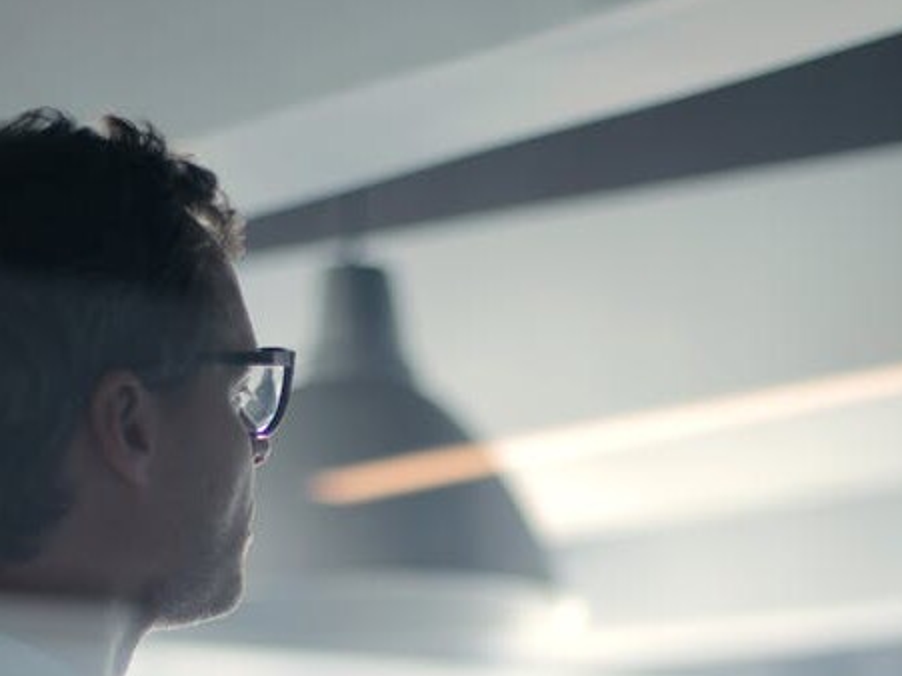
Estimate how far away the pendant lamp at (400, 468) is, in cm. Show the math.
Endpoints: (376, 264), (376, 651)
True size: about 23.2 cm
Size in the image = 651 - 264 = 387 px
Focal length: about 4670 px
Distance from the camera = focal length * true size / size in the image = 4670 * 23.2 / 387 = 280.0 cm
